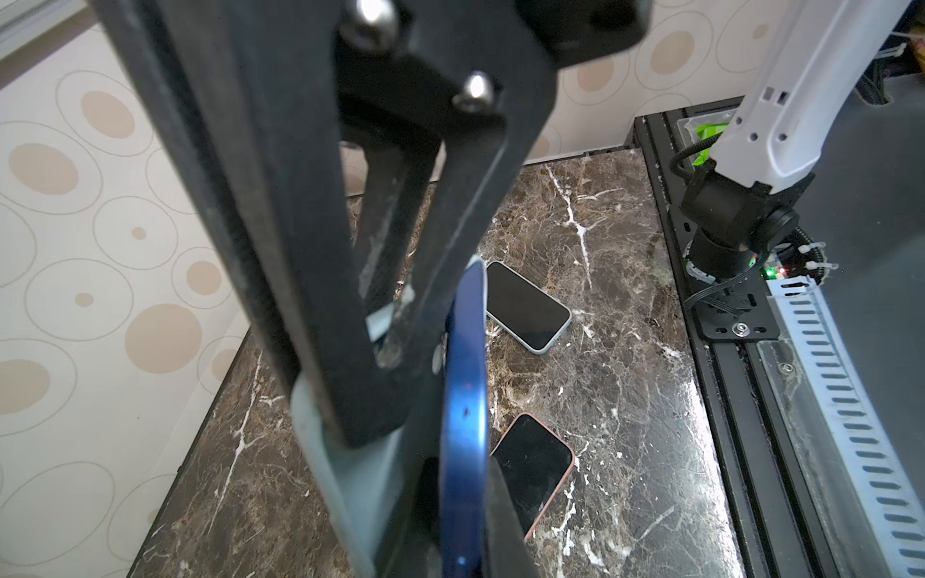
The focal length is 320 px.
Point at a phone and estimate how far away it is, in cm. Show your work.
Position in the image: (531, 316)
Edges: (503, 327), (535, 285)
Apparent span = sqrt((535 - 503)^2 + (327 - 285)^2) = 53 px
Real span: about 7.4 cm
Distance = focal length * real span / apparent span = 320 * 7.4 / 53 = 44.7 cm
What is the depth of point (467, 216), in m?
0.065
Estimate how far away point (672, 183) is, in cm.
49.1
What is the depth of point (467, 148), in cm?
6.7
